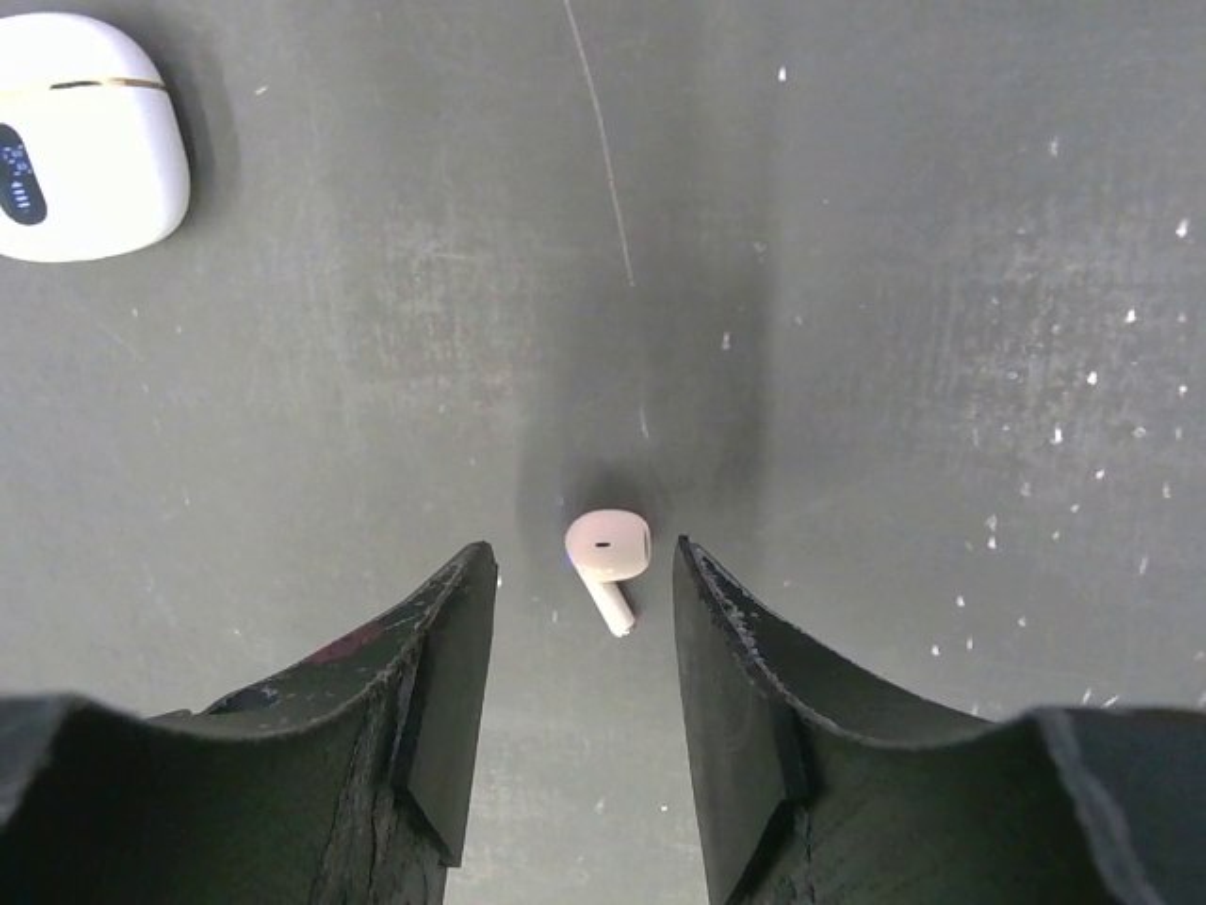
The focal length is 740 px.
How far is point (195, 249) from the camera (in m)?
0.167
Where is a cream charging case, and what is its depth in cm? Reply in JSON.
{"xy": [95, 161], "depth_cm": 14.2}
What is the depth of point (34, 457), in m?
0.199
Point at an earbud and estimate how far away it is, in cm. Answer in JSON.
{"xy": [609, 542], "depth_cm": 15.5}
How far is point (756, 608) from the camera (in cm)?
10.7
